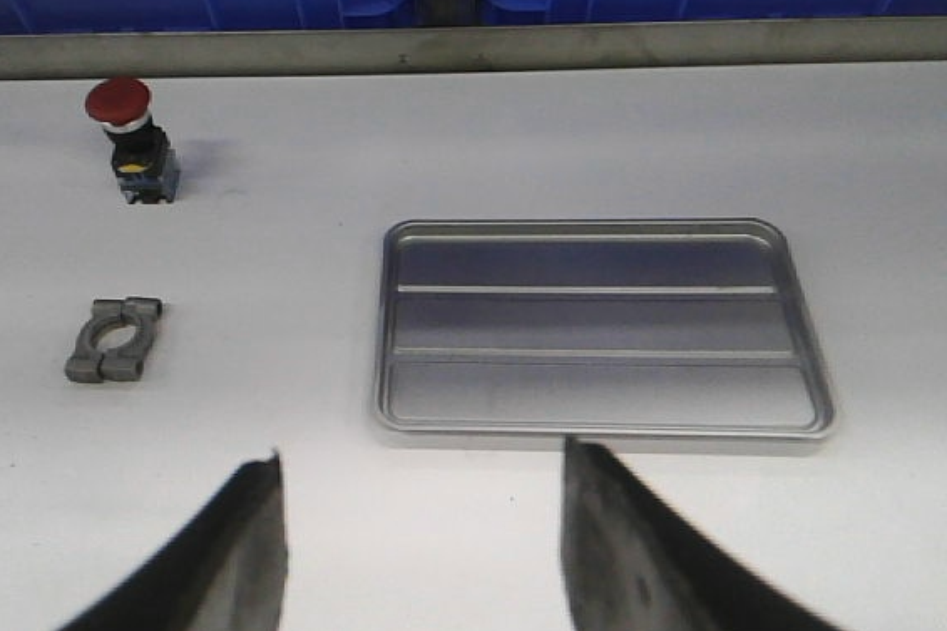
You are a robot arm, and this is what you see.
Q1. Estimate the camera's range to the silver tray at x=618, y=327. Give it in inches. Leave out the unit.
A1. 18.1

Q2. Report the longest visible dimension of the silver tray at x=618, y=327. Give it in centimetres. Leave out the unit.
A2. 23.2

